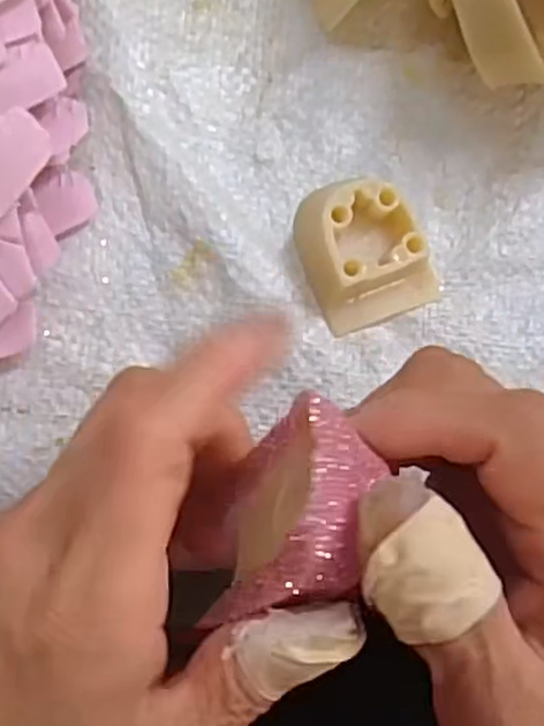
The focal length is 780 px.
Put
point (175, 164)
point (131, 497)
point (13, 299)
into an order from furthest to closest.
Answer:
1. point (175, 164)
2. point (13, 299)
3. point (131, 497)

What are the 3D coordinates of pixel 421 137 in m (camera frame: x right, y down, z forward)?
(0.049, -0.073, 0.260)

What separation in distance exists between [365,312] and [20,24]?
0.415 ft

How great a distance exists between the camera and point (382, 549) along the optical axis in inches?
5.43

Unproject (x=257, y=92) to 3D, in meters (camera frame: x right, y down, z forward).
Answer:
(-0.005, -0.086, 0.255)

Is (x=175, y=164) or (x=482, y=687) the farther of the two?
(x=175, y=164)

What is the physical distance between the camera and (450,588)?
138 millimetres

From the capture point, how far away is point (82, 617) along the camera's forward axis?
14.0 cm

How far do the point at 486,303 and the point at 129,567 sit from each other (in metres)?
0.157

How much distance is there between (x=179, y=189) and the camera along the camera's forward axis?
24.0 centimetres

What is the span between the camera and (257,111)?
0.834 feet

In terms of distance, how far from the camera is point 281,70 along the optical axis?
256 millimetres

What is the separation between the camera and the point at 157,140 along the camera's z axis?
9.48 inches

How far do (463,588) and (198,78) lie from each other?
180 millimetres

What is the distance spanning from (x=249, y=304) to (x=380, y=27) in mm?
104

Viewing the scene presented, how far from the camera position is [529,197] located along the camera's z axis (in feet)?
0.856

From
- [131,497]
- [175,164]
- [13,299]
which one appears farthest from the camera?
[175,164]

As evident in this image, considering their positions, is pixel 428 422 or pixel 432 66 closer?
pixel 428 422

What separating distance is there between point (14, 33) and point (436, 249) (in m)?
0.139

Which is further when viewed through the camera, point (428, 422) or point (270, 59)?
point (270, 59)

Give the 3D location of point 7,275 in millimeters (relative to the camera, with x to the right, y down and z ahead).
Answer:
(-71, -23, 214)

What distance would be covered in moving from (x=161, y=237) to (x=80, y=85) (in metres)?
0.052

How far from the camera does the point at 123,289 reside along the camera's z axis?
23.9cm
